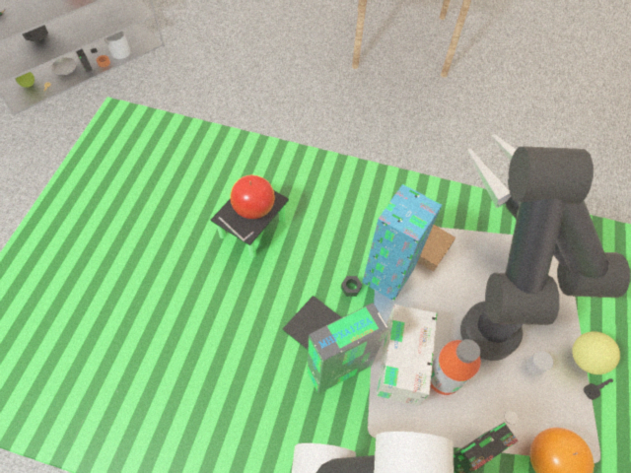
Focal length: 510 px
Of the pair the box seen at x=345, y=347 and the point at x=450, y=101, the one farther out is the point at x=450, y=101.
The nut seen at x=353, y=281 lies at roughly eight hundred ninety-nine millimetres from the camera.
In the comparison between the point at x=407, y=78 and the point at x=84, y=384, the closer to the camera is the point at x=84, y=384.
Along the camera's viewing axis, the key seen at x=595, y=389 is eight hundred eighteen millimetres out.
